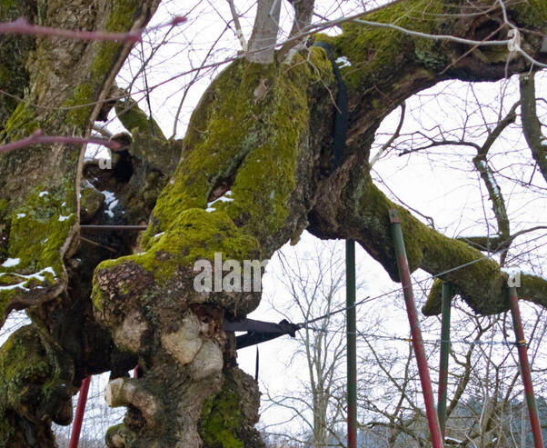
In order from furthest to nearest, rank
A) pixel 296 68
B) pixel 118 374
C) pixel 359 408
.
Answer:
1. pixel 359 408
2. pixel 118 374
3. pixel 296 68

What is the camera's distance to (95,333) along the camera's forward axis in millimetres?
8463

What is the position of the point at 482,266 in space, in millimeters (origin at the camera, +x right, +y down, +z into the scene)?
(2483, 520, 10237)

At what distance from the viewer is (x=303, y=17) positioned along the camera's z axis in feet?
27.8

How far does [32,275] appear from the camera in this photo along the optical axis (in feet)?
21.9

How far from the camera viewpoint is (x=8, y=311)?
21.7 feet

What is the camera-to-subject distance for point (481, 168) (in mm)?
11048

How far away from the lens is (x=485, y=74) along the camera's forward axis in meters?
8.10

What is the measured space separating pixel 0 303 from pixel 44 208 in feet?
3.47

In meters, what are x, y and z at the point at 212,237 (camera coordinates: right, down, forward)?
(-0.46, 0.11, 6.35)

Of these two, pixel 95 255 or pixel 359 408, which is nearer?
pixel 95 255

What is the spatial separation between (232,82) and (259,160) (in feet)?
2.58

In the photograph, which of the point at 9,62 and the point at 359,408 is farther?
the point at 359,408

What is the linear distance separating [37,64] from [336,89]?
9.12 feet

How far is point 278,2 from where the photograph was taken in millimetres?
7119

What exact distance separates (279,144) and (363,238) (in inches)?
99.3

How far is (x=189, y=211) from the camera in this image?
6.67m

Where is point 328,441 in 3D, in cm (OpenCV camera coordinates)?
(165, 648, 2494)

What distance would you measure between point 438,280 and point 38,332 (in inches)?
190

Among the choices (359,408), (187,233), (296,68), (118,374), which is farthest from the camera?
(359,408)

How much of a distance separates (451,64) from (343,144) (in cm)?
118

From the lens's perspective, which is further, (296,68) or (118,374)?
(118,374)

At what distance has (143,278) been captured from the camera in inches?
238
